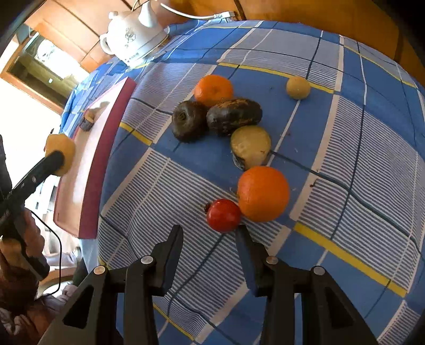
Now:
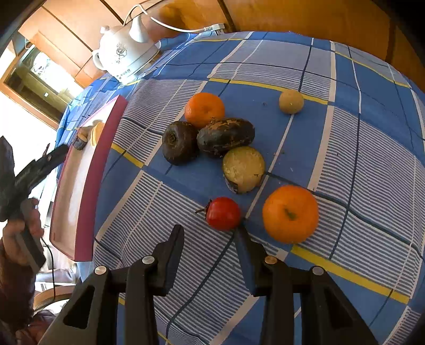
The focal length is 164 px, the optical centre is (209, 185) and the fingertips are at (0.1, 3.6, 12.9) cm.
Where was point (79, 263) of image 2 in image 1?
[82, 243]
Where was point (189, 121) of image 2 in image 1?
[198, 101]
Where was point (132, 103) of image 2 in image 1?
[141, 85]
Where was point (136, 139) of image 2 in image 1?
[144, 118]
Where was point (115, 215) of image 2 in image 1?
[121, 191]
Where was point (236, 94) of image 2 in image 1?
[245, 78]
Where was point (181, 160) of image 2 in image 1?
[189, 138]
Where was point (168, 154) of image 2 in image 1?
[177, 132]
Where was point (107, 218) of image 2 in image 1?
[113, 194]
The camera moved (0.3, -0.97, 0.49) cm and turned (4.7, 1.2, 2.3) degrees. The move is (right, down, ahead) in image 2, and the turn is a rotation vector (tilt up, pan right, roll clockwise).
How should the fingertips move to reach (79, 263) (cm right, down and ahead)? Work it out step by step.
In image 1: (82, 243)
Lens distortion: too large to triangulate
Depth ≈ 19.5 cm
Right of the camera ≈ -23.1 cm
Down from the camera ≈ 13.9 cm
From the fingertips = (right, down, depth) - fingertips = (-23.1, 13.9, 19.5) - (0.1, 3.6, 12.9) = (-23.2, 10.3, 6.6) cm
Would closing now pinch that exact spot? no
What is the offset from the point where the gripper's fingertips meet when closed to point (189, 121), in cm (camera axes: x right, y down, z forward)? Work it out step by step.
In image 1: (198, 101)
Lens distortion: small
Without the rotation = (198, 101) rotated by (-4.7, -1.2, -2.3) degrees = (192, 118)
Disparity in x = 192 - 189 = 3 px, too small to triangulate
Depth ≈ 15.5 cm
Right of the camera ≈ -2.0 cm
Down from the camera ≈ -6.4 cm
From the fingertips = (right, down, depth) - fingertips = (-2.0, -6.4, 15.5) - (0.1, 3.6, 12.9) = (-2.1, -10.0, 2.6) cm
Would closing now pinch that exact spot? no
